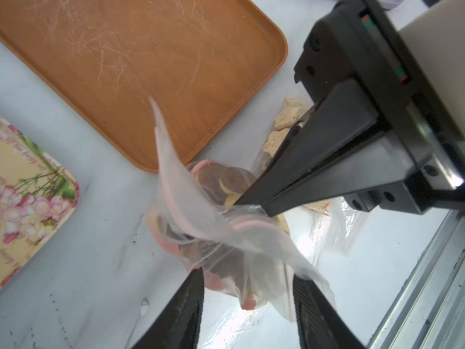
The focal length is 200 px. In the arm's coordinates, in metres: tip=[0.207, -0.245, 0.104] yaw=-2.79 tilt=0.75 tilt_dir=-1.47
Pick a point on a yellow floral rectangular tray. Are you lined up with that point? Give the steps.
Yellow floral rectangular tray: pixel (24, 188)
Where the gripper would land if lowered straight down: (227, 254)
Error right in the picture ≈ -0.163 m
Error up in the picture ≈ 0.050 m
Picture right, in the arm's axes = (cos(yaw), sin(yaw)) = (cos(-2.79), sin(-2.79)) = (-0.939, -0.344)
Picture up, in the arm's axes = (-sin(yaw), cos(yaw)) = (0.344, -0.939)
Move = error right × picture right + error up × picture up = -0.163 × (-0.939, -0.344) + 0.050 × (0.344, -0.939) = (0.170, 0.009) m
New position = tip + move = (0.207, -0.245) + (0.170, 0.009) = (0.377, -0.236) m
Length of the move = √(0.170² + 0.009²) = 0.170 m
Lined up (within 0.02 m)? 0.170 ≥ 0.02, so no
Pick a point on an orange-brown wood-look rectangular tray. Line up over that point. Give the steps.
Orange-brown wood-look rectangular tray: pixel (195, 53)
Where the gripper would land if lowered straight down: (227, 254)
Error right in the picture ≈ -0.042 m
Error up in the picture ≈ 0.194 m
Picture right, in the arm's axes = (cos(yaw), sin(yaw)) = (cos(-2.79), sin(-2.79)) = (-0.939, -0.344)
Picture up, in the arm's axes = (-sin(yaw), cos(yaw)) = (0.344, -0.939)
Move = error right × picture right + error up × picture up = -0.042 × (-0.939, -0.344) + 0.194 × (0.344, -0.939) = (0.106, -0.168) m
New position = tip + move = (0.207, -0.245) + (0.106, -0.168) = (0.313, -0.413) m
Length of the move = √(0.106² + (-0.168)²) = 0.199 m
Lined up already (within 0.02 m)? 0.199 ≥ 0.02, so no
